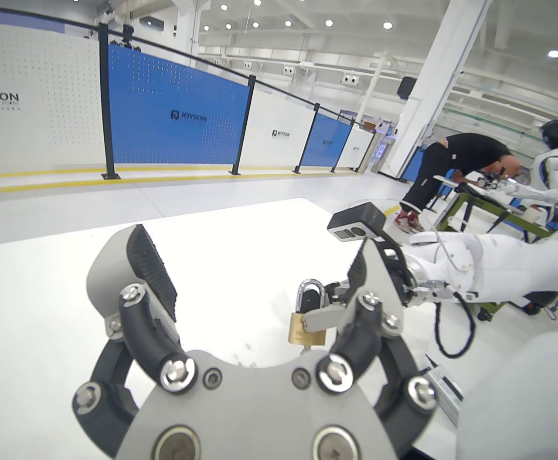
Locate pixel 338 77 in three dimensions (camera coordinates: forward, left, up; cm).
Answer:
(603.6, -221.8, 465.7)

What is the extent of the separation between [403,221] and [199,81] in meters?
3.077

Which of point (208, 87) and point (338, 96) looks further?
point (338, 96)

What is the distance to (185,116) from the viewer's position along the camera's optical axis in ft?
6.685

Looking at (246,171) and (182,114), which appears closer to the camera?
(182,114)

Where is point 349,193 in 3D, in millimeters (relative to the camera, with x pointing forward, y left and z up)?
(3552, -1470, 677)

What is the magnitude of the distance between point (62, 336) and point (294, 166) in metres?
3.890

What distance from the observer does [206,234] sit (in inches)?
20.47

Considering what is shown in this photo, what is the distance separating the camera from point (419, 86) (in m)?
4.750

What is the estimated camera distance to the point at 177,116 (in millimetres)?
1985

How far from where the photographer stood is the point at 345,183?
405.8 centimetres

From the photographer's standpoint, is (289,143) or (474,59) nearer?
(289,143)

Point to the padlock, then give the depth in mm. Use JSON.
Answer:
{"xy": [304, 332], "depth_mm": 237}

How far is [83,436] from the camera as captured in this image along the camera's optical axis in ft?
0.585

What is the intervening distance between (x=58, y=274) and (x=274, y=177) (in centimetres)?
295.6

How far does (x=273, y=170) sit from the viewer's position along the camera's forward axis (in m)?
3.395

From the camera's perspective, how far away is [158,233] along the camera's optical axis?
1.543 feet

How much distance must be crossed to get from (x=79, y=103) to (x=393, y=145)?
6.480 meters
